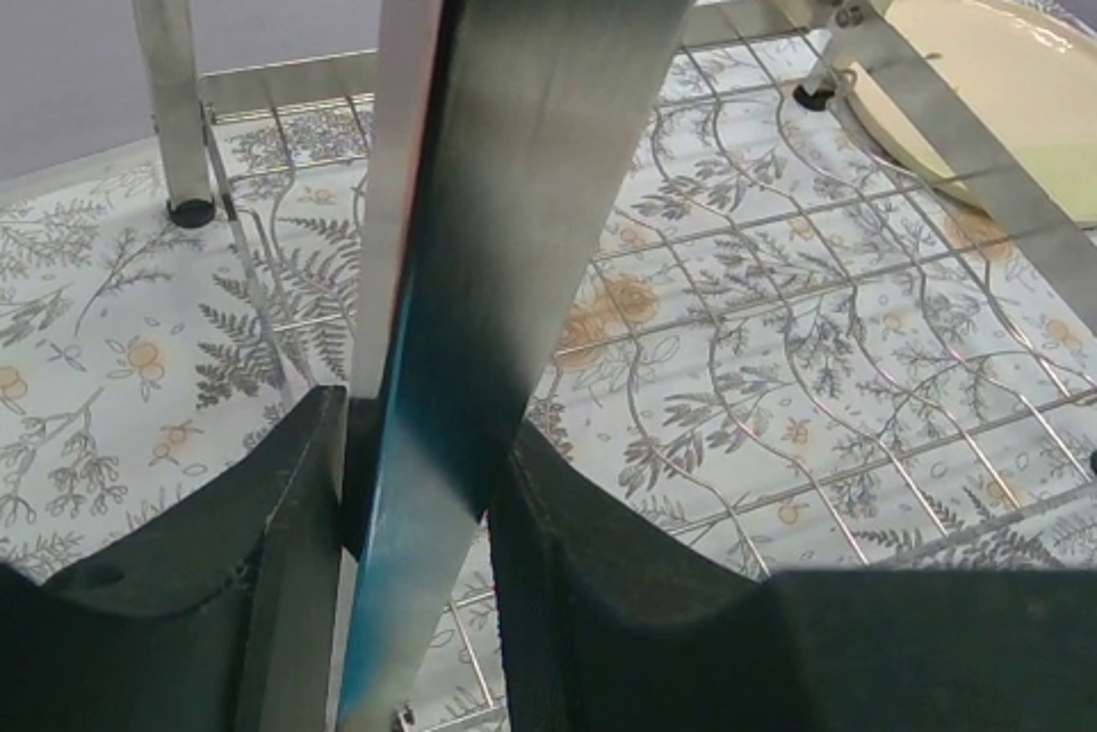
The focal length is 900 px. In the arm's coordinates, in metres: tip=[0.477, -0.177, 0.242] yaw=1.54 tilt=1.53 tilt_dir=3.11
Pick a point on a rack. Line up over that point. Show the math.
Rack: at (496, 183)
Going straight down, the gripper lands at: (340, 717)
Gap right in the picture ≈ -0.003 m
Gap up in the picture ≈ -0.029 m (measured parallel to the ground, though from here the point appears above the landing spot)
Picture right, in the arm's axes = (cos(yaw), sin(yaw)) = (cos(1.54), sin(1.54)) = (0.031, 1.000)
Picture up, in the arm's axes = (-sin(yaw), cos(yaw)) = (-1.000, 0.031)
Move = gap right × picture right + gap up × picture up = -0.003 × (0.031, 1.000) + (-0.029) × (-1.000, 0.031) = (0.029, -0.004) m
Goal = tip + move = (0.477, -0.177) + (0.029, -0.004) = (0.506, -0.181) m
Length of the move = √(0.029² + (-0.004)²) = 0.029 m
Lined up to begin with (within 0.02 m)? 0.029 ≥ 0.02, so no
